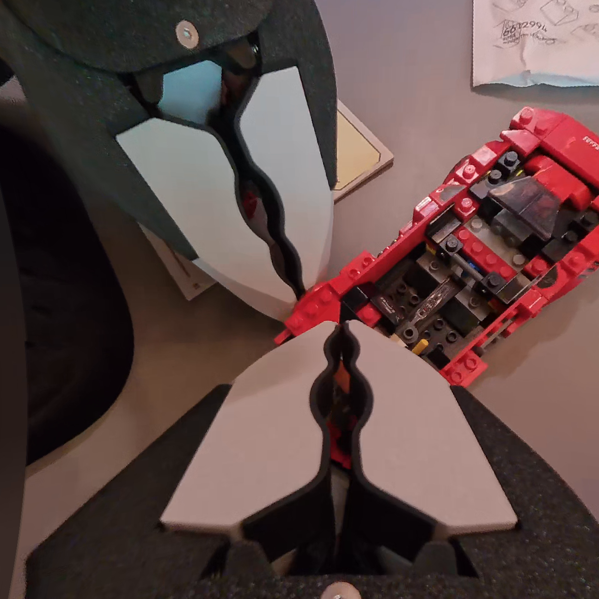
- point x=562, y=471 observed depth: 0.130 m
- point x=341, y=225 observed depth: 0.192 m
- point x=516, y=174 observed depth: 0.156 m
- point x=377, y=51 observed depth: 0.228 m
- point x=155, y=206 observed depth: 0.130 m
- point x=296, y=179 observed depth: 0.144 m
